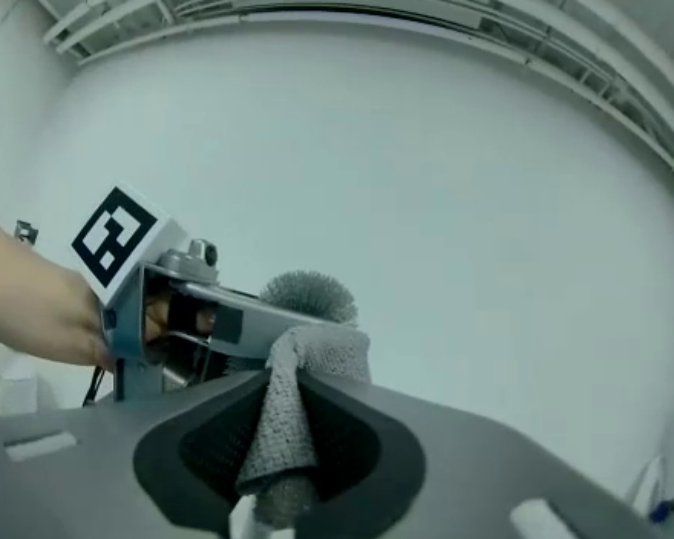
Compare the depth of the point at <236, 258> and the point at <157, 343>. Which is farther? The point at <236, 258>
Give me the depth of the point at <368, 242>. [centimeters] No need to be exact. Around 64 cm
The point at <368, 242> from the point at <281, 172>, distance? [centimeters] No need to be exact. Around 35 cm
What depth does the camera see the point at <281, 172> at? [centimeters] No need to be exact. Around 67 cm
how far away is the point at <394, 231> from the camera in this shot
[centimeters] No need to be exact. Around 64 cm
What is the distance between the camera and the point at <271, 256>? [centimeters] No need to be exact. Around 63 cm
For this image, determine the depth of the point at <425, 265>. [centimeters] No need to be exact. Around 63 cm
